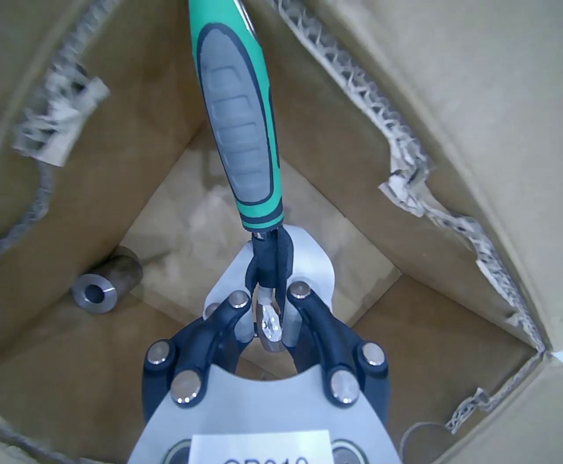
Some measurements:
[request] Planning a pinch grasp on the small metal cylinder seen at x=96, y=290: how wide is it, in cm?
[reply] 3.6 centimeters
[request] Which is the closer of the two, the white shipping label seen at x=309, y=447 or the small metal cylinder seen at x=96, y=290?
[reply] The white shipping label
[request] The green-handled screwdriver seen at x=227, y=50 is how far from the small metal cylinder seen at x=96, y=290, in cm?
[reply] 22.0 centimeters
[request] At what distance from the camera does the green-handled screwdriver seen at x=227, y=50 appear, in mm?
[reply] 61 millimeters
